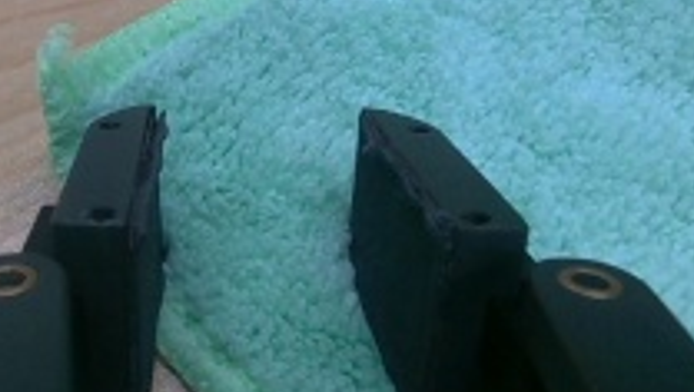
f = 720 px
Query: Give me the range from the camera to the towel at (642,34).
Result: Roughly 13.3 centimeters.
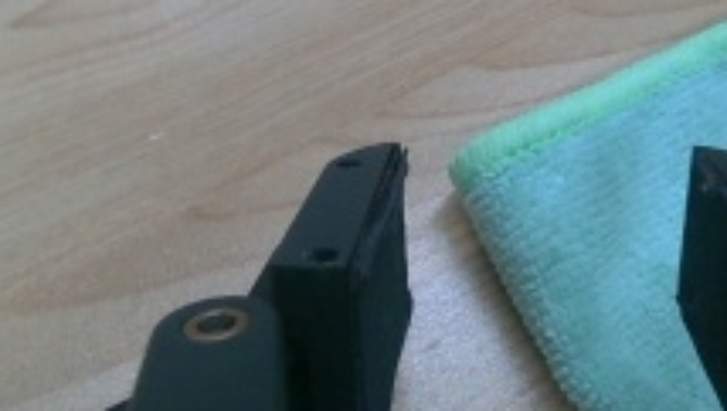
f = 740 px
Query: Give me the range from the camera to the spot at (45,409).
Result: Roughly 12.4 centimeters.
